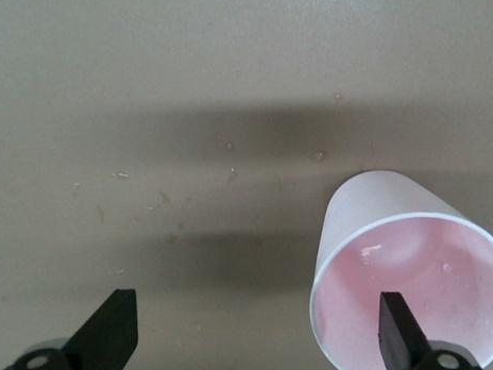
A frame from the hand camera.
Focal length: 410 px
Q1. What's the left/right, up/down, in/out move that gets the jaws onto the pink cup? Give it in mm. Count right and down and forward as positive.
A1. [69, -6, 63]

